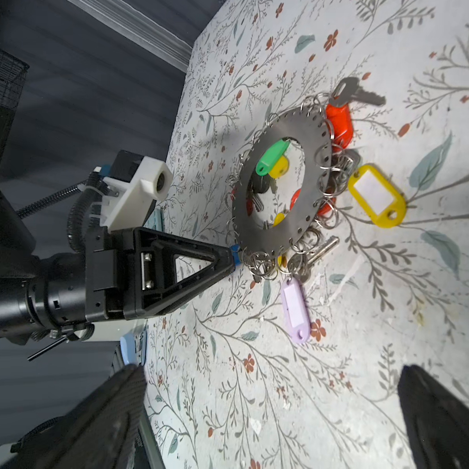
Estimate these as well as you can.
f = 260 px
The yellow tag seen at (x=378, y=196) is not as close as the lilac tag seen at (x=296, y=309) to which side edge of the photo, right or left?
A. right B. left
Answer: B
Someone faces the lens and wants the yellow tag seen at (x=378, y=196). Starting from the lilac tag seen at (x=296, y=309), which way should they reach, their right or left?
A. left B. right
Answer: A
